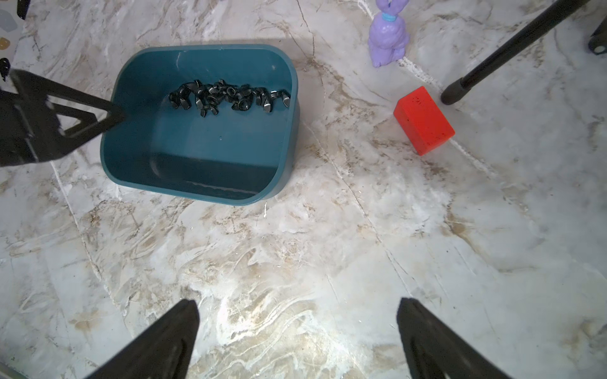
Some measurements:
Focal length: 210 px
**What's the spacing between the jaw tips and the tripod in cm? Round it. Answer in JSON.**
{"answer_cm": 24}

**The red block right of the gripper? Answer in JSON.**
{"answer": true}

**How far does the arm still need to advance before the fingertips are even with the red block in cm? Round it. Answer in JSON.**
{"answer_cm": 16}

